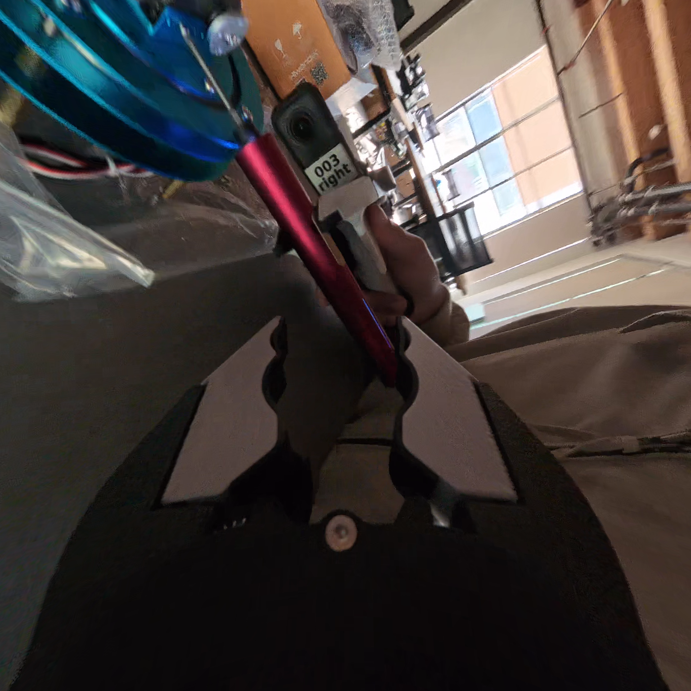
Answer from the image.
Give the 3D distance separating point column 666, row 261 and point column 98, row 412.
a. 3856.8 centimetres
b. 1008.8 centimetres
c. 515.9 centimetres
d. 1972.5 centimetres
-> c.
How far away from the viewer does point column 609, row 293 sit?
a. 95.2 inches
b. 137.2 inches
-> b.
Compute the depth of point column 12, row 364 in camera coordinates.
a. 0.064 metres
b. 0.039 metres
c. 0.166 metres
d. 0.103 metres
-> d.
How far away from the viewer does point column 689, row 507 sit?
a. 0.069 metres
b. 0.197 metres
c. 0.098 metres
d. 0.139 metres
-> d.
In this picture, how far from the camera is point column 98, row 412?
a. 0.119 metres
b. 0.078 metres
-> a.
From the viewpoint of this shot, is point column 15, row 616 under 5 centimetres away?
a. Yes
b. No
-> b.
